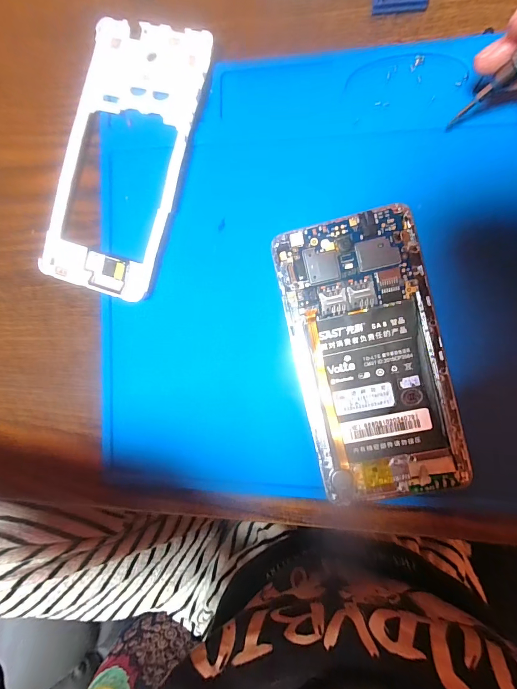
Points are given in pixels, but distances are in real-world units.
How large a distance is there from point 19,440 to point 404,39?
307 mm

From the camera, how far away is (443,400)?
0.172 metres

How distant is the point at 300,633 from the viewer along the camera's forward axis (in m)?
0.180

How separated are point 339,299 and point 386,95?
10.6 cm

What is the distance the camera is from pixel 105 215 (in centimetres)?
19.9

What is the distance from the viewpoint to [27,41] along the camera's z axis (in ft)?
0.693

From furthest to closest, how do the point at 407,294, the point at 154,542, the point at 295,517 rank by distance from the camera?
the point at 154,542 > the point at 295,517 > the point at 407,294

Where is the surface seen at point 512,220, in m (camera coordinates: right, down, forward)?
(0.125, -0.061, 0.175)

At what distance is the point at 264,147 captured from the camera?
188 mm

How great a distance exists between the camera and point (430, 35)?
0.177 m

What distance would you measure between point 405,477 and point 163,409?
135 mm

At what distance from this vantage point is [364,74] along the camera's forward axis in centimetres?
17.9

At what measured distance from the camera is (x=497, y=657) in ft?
0.539

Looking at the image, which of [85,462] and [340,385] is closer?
[340,385]

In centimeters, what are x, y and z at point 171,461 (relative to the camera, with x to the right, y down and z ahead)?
(-5.0, 6.8, 20.6)

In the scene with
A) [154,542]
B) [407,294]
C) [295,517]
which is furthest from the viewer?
[154,542]

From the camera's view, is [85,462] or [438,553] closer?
[85,462]

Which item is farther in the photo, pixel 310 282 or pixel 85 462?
pixel 85 462

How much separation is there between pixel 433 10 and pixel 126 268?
202 millimetres

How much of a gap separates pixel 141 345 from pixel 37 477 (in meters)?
0.104

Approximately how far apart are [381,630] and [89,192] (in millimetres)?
278

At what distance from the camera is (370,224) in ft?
0.573

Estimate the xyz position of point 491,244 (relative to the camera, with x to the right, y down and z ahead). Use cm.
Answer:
(11.7, -5.0, 17.9)
